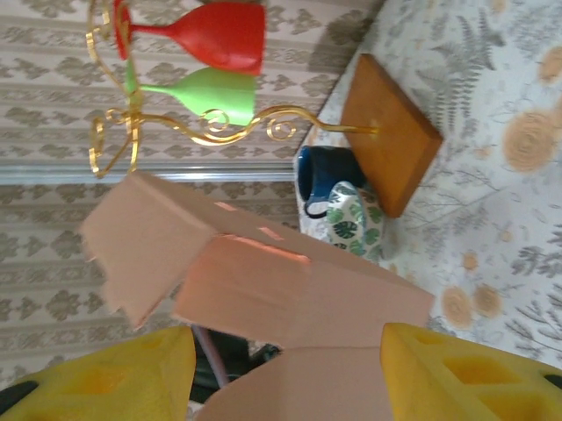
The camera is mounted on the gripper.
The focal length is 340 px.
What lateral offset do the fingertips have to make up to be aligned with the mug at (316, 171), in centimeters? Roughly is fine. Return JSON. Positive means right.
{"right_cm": 5}
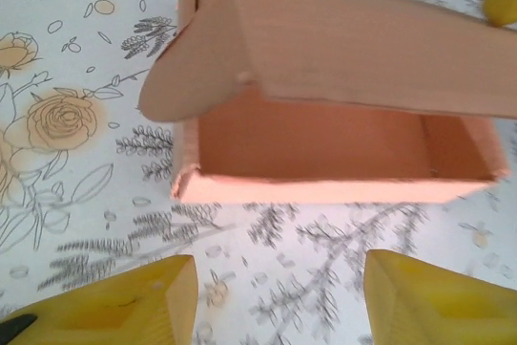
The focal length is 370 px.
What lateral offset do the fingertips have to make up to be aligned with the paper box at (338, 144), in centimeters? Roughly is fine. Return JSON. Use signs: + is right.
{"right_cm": 3}
